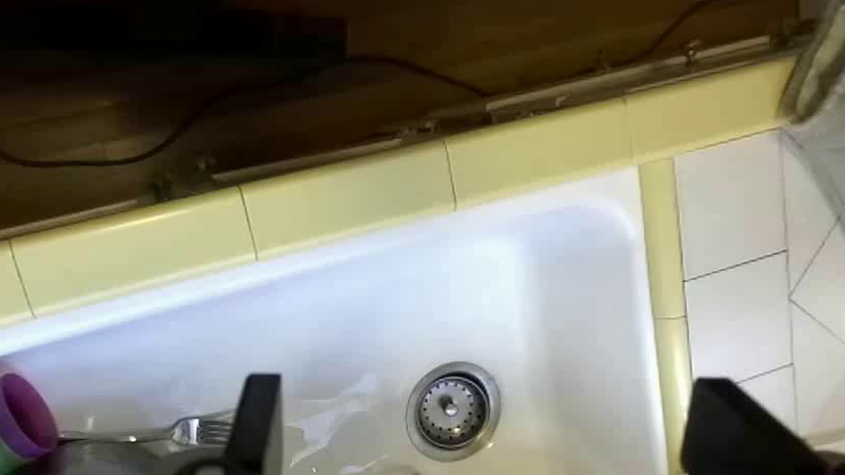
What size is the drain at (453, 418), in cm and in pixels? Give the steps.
Real size ≈ 11.1 cm
Edge pixels: (453, 362), (453, 460)
Apparent size = 460 - 362 = 98 px
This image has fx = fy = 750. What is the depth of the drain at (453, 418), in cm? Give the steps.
Distance = focal length * real size / apparent size = 750 * 11.1 / 98 = 84.9 cm
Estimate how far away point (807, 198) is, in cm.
71.1
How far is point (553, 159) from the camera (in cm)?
57.7
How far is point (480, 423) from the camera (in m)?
0.831
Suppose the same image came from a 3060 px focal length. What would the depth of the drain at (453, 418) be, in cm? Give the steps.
Distance = focal length * real size / apparent size = 3060 * 11.1 / 98 = 346.6 cm
